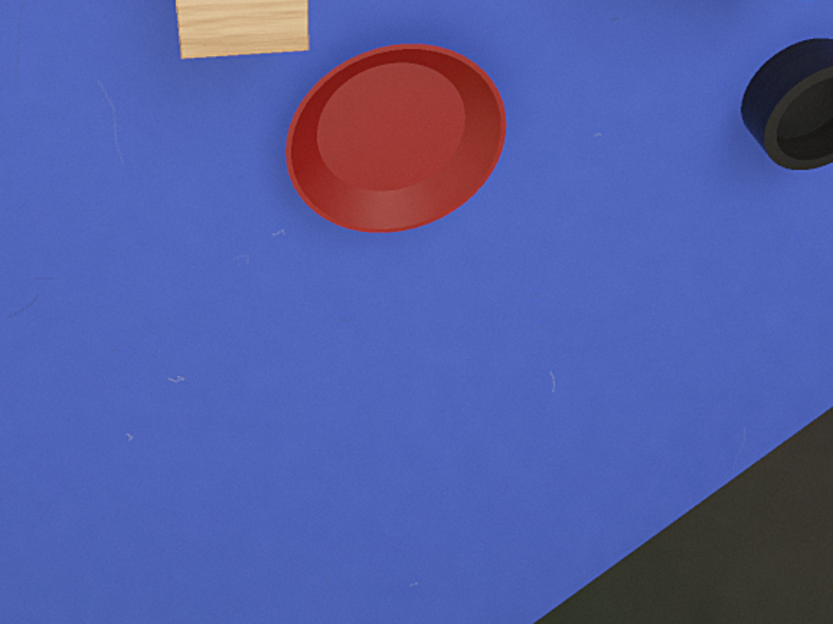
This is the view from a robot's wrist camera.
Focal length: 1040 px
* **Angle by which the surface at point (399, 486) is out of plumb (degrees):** 90°
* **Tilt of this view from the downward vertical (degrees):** 45°
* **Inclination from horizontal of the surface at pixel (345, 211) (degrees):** 43°
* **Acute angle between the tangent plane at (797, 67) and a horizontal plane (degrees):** 89°
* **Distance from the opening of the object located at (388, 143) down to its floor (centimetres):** 0.8 cm
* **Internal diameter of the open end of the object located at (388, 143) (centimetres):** 6.6 cm
